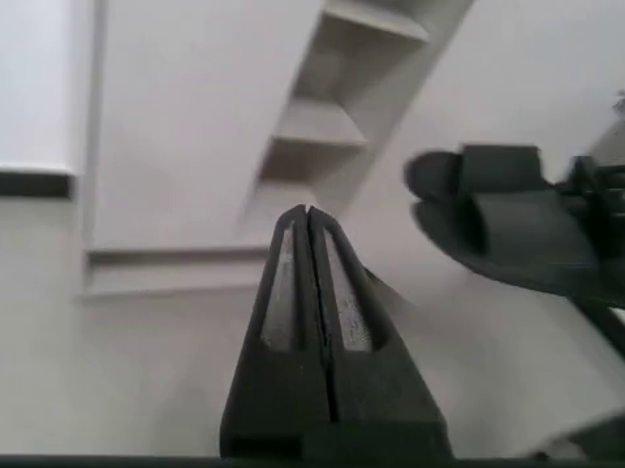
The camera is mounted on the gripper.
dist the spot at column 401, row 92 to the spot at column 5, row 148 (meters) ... 0.618
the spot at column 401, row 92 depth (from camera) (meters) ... 0.616
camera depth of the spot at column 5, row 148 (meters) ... 0.627
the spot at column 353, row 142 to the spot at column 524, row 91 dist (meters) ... 0.230
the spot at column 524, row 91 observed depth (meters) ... 0.553
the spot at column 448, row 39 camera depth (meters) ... 0.556
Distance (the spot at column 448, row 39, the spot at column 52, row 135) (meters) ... 0.609
